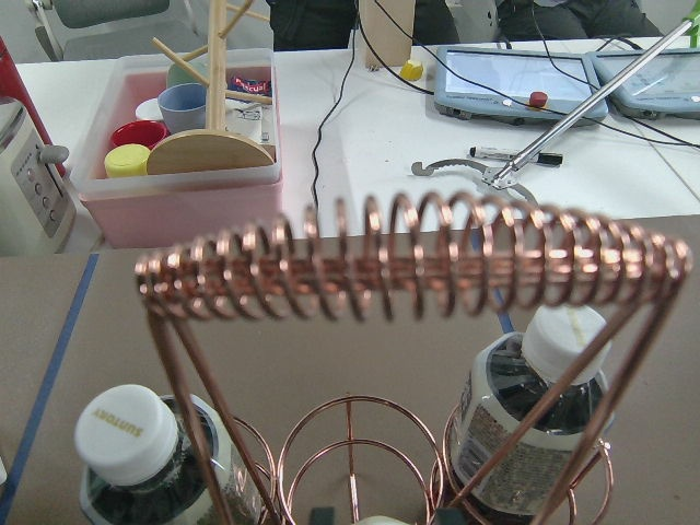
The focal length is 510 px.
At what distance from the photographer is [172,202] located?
61.2 cm

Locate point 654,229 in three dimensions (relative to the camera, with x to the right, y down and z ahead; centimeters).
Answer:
(33.2, -4.0, 55.4)

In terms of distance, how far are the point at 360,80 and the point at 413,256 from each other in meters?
0.99

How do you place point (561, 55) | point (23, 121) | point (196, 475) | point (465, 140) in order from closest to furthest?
point (196, 475), point (23, 121), point (465, 140), point (561, 55)

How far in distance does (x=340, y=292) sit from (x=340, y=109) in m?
0.89

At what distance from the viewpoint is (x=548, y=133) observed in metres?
0.81

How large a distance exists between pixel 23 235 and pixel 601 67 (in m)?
1.01

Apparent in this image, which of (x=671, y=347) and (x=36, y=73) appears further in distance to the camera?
(x=36, y=73)

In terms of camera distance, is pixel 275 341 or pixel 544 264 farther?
pixel 275 341

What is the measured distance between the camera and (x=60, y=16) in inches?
72.99

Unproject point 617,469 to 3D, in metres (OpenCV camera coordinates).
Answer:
(0.198, 0.152, 0.376)

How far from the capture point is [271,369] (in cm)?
43.6

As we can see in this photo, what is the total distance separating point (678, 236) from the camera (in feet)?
1.79

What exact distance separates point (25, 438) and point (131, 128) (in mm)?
455

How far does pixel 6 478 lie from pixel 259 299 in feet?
1.32

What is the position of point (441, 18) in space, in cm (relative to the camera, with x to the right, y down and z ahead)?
(22.2, -60.6, 124.4)

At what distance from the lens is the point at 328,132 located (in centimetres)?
87.6

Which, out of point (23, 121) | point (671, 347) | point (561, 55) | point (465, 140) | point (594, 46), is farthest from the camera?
point (594, 46)

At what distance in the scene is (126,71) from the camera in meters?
0.80

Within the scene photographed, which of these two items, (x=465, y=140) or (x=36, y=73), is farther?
(x=36, y=73)

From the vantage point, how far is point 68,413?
0.41 meters

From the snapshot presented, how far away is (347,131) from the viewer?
87.8 cm

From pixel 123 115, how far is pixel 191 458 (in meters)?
0.68
